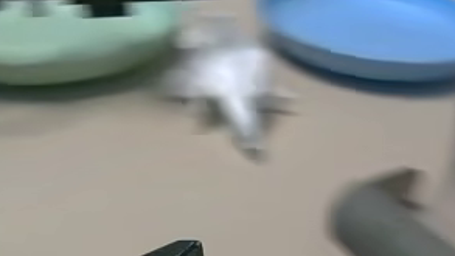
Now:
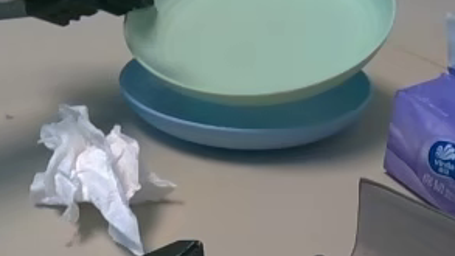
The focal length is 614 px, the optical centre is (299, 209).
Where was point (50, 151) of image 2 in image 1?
[183, 51]
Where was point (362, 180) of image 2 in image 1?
out of view
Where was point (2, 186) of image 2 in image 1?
[144, 79]
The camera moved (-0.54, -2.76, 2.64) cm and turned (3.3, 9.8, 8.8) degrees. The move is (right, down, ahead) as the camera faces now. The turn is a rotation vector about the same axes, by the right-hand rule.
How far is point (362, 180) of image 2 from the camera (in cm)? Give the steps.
Match in image 1: out of view, so can't triangulate
Depth by eye ≈ 28.7 cm
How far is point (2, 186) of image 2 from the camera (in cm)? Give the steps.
Match in image 1: (144, 79)
Lens distortion: small
With the camera's turn undone = (144, 79) rotated by (-3.3, -9.8, -8.8) degrees = (12, 143)
Parallax in y = 143 − 186 = -43 px
Pixels from centre = 143 − 209 = -66 px
Depth = (focal length × move down − pixels from centre × move ahead) / parallax = (614 × (-2.76) − (-66) × 2.64) / (-43) = (-1694.64 − (-174.24)) / (-43) = -1520.4 / (-43) = 35.4 cm
